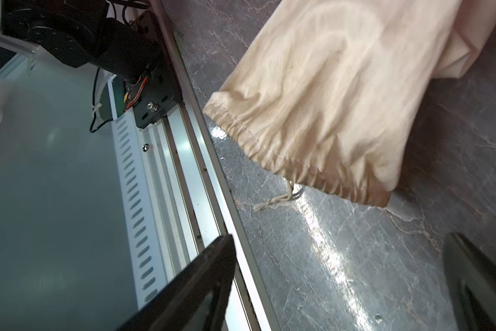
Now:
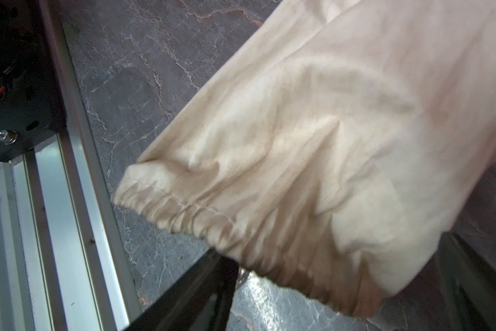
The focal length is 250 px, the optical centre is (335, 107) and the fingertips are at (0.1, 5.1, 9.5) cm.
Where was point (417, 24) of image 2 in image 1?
out of view
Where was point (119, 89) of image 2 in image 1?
[210, 70]
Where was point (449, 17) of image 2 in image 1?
out of view
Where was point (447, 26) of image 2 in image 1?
out of view
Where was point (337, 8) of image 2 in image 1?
out of view
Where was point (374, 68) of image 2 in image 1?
[355, 3]
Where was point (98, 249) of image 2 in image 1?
[209, 173]
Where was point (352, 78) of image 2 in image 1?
[341, 14]
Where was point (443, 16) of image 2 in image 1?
out of view
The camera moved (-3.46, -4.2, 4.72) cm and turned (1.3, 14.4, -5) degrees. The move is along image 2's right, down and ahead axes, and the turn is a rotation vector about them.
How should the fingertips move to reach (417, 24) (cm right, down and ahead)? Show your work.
In image 1: out of view, so can't triangulate
Depth: about 10.3 cm
Right of the camera: about 3.4 cm
Down from the camera: about -3.2 cm
Offset = (right, down, depth) - fingertips = (3.4, -3.2, 10.3) - (0.1, 5.1, 9.5) = (3.3, -8.3, 0.8) cm
Would closing now pinch that exact spot? no
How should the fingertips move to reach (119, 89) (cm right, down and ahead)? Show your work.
In image 1: (210, 70)
Lens distortion: small
Corrected for the turn = (210, 70) rotated by (-1.3, -14.4, 5) degrees = (123, 54)
Disparity in y = 54 - 89 = -35 px
Pixels from centre = 54 - 107 = -53 px
Depth = (focal length * move down - pixels from centre * move ahead) / disparity = (250 * (-4.2) - (-53) * 4.72) / (-35) = (-1050 - (-250.16)) / (-35) = -799.84 / (-35) = 22.9 cm
Right of the camera = (x - centre x) * depth / focal length = (119 - 335) * 22.9 / 250 = -19.8 cm
Down from the camera = (y - centre y) * depth / focal length = (89 - 107) * 22.9 / 250 = -1.6 cm
Offset = (right, down, depth) - fingertips = (-19.8, -1.6, 22.9) - (0.1, 5.1, 9.5) = (-19.9, -6.7, 13.4) cm
Would closing now pinch that exact spot? no
